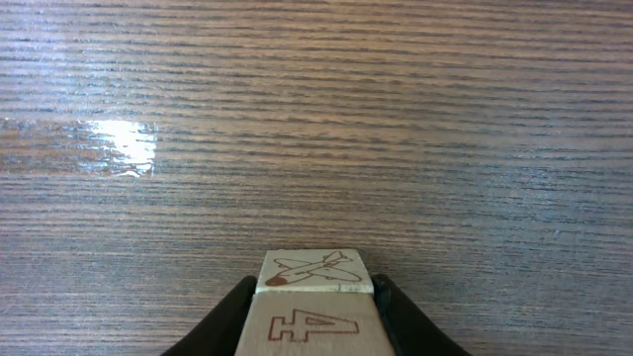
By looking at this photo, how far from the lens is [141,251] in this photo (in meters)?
0.11

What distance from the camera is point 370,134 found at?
0.11m

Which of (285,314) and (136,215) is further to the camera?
(136,215)

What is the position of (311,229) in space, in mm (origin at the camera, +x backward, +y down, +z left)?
(-110, 17, 2)

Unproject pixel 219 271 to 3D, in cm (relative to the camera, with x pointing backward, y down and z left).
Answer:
(-11.0, 3.2, 3.4)

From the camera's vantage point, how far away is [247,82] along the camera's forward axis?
4.10 inches

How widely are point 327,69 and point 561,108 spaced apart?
81 mm

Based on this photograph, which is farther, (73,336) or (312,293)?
(73,336)

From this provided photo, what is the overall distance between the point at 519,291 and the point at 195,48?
14.0 centimetres

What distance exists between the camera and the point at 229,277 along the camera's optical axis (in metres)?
0.11

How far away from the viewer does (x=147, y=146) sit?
0.345 feet

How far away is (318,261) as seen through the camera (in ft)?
0.33

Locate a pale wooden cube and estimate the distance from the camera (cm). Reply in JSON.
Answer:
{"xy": [316, 271], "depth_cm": 9.3}

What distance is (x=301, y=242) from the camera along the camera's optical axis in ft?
0.36

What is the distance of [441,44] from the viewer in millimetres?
105

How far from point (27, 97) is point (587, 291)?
0.20 meters

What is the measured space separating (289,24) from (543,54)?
8.5 centimetres
